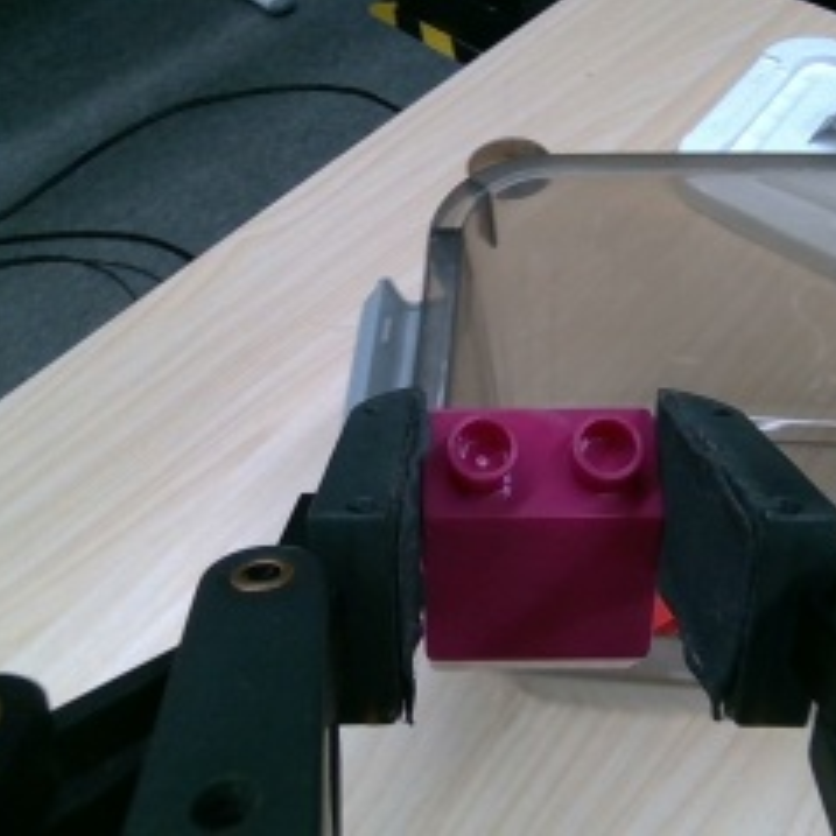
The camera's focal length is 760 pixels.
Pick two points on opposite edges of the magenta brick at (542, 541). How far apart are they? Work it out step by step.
True size: about 3.8 cm
Endpoints: (542, 411), (542, 659)
Apparent size = 659 - 411 = 248 px
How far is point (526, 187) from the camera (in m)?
0.244
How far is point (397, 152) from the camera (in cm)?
44.9
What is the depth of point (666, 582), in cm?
10.0
